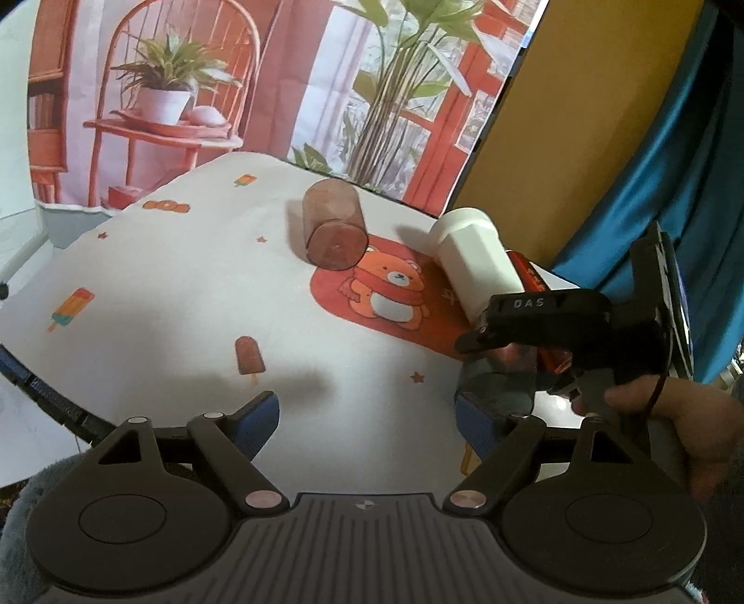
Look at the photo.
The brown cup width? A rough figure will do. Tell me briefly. Around 6 centimetres across.
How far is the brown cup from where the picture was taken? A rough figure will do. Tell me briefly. Its depth is about 34 centimetres.
